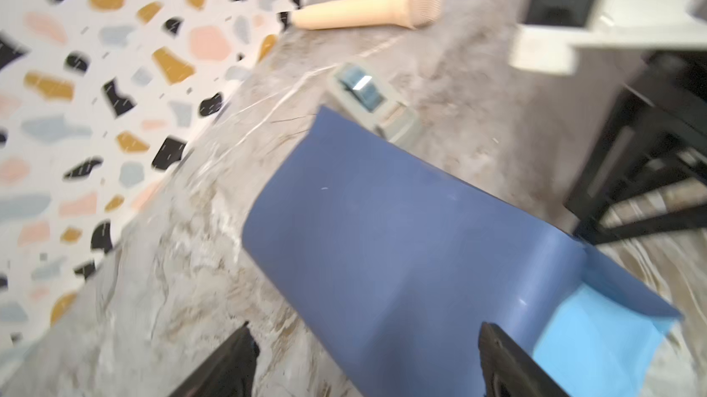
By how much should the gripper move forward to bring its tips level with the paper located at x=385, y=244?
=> Approximately 8.6 cm
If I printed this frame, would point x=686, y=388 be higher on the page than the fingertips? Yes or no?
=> No
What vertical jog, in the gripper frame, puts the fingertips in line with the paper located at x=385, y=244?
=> 2.7 cm down
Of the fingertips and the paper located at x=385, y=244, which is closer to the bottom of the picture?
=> The fingertips
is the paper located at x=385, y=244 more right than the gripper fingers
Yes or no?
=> Yes
